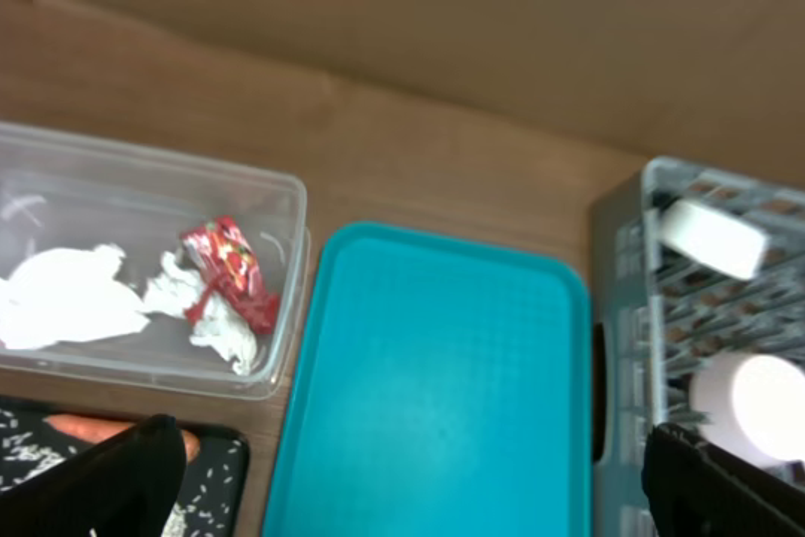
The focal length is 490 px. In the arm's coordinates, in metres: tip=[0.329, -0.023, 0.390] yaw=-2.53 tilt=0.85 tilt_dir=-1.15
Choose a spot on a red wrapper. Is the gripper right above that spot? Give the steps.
Red wrapper: pixel (216, 246)
Spot straight below the gripper: (322, 454)
Error right in the picture ≈ -0.120 m
Error up in the picture ≈ 0.190 m
Picture right, in the arm's axes = (cos(yaw), sin(yaw)) = (cos(-2.53), sin(-2.53)) = (-0.819, -0.574)
Picture up, in the arm's axes = (-sin(yaw), cos(yaw)) = (0.574, -0.819)
Move = error right × picture right + error up × picture up = -0.120 × (-0.819, -0.574) + 0.190 × (0.574, -0.819) = (0.207, -0.087) m
Goal = tip + move = (0.329, -0.023) + (0.207, -0.087) = (0.536, -0.110) m
Length of the move = √(0.207² + (-0.087)²) = 0.225 m
Lined up (within 0.02 m)? 0.225 ≥ 0.02, so no
